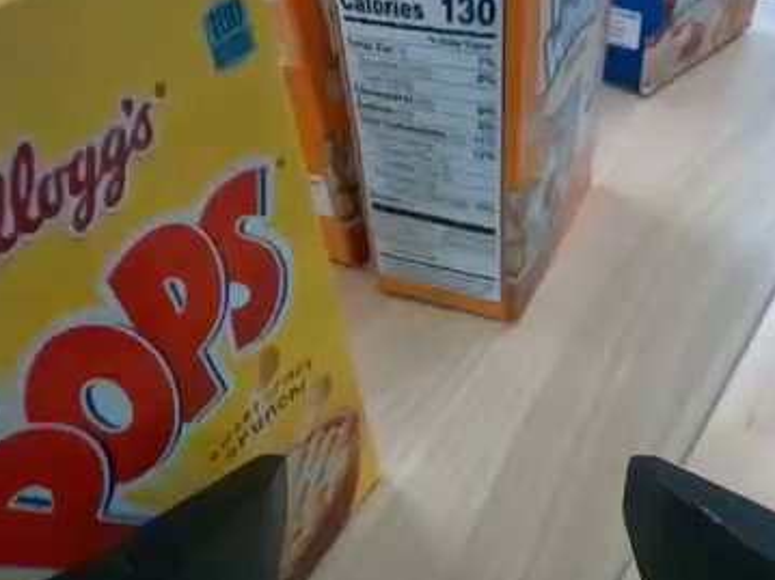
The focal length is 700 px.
The off-center distance of the blue cereal box at (683, 14) from the gripper centerline is 0.088 m to the right.
Along the tool axis, the blue cereal box at (683, 14) sits beyond the tool tip by 0.174 m.
The end effector points straight at the orange box at (303, 50) after shifting 0.033 m to the left and 0.070 m up.
The z-distance from the camera to the orange box at (303, 50) is 0.163 m.
